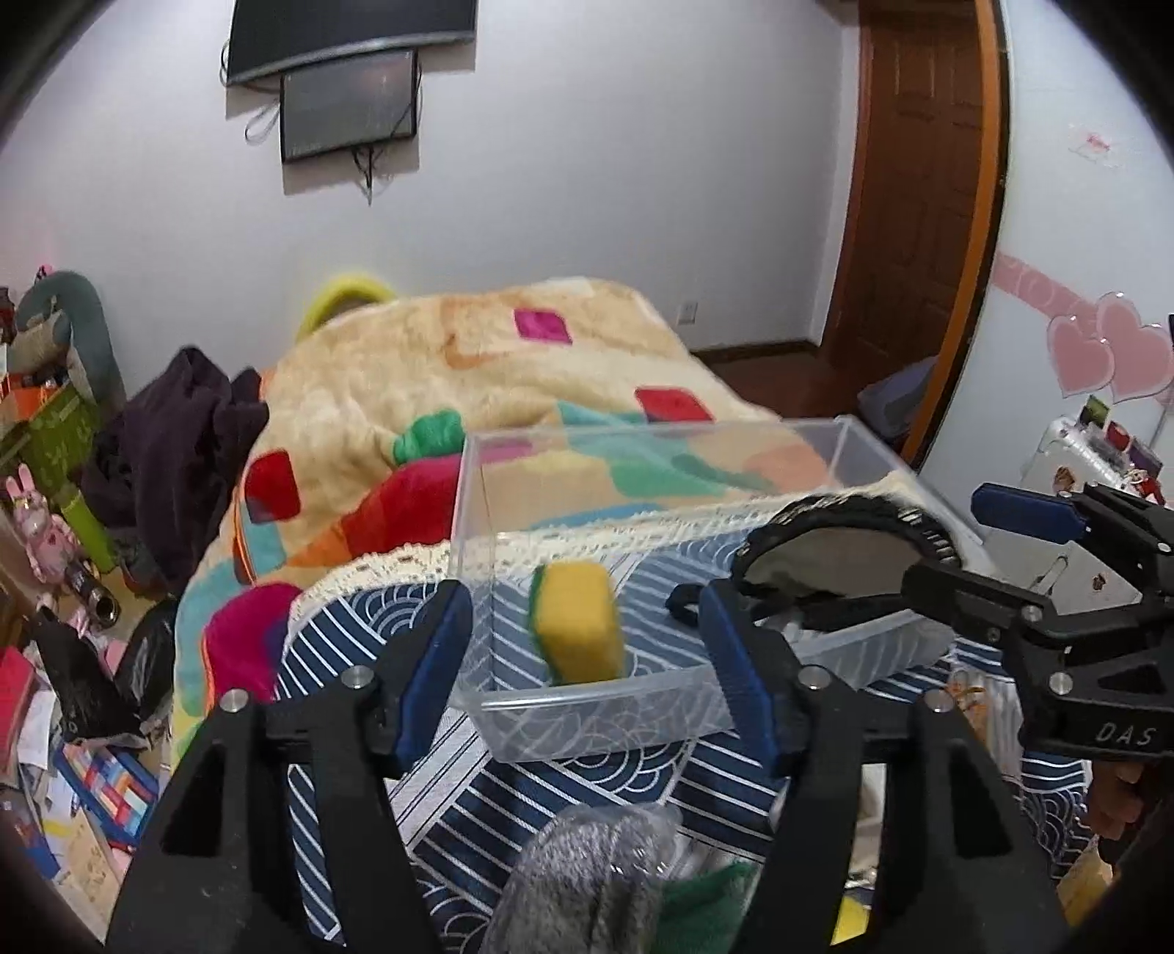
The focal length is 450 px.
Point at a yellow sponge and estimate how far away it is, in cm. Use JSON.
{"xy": [572, 604], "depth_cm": 14.7}
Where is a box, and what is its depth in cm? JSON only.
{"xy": [723, 492], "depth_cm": 30.7}
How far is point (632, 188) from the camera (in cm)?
134.3
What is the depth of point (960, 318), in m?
0.867
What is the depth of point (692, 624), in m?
0.226
